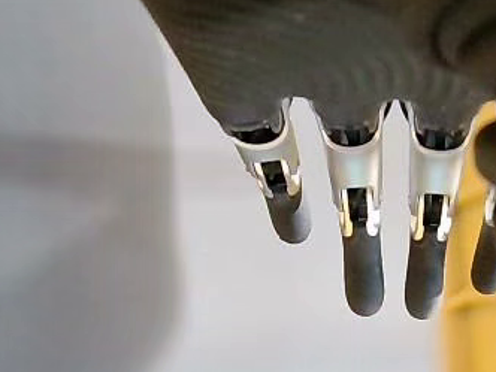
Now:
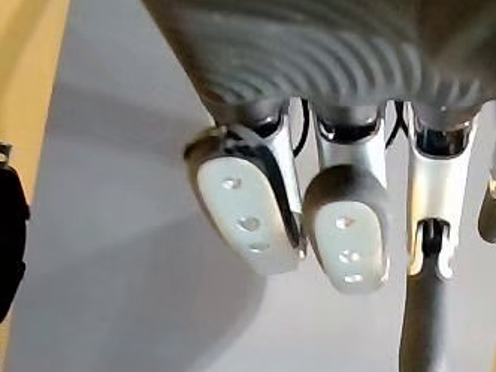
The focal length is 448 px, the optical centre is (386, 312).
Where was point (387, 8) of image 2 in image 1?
on the gripper
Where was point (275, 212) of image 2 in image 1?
moved
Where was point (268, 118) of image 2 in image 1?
on the gripper
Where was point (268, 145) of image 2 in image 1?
on the gripper
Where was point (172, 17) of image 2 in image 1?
on the gripper
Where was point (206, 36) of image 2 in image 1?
on the gripper
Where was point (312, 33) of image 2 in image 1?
moved
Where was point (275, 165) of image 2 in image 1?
on the gripper
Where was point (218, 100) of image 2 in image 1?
on the gripper
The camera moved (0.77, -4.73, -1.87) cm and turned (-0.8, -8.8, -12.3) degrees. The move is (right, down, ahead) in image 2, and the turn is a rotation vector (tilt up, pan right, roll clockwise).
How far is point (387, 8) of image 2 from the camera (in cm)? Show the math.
Match in image 1: it moves with the camera, so can't triangulate
Depth ≈ 6.5 cm
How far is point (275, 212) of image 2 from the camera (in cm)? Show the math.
Match in image 1: it moved, so can't triangulate
Depth ≈ 8.5 cm
